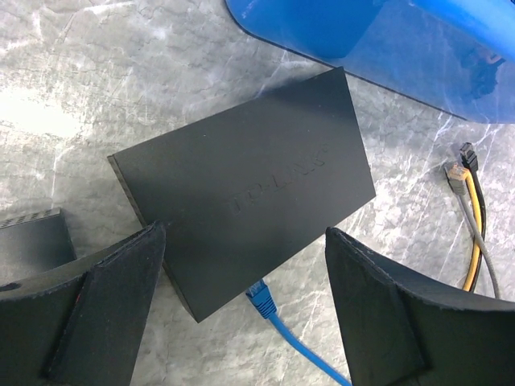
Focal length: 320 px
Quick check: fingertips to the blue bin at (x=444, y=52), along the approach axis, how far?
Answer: 7.8 centimeters
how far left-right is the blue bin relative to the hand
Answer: 10.2 centimeters right
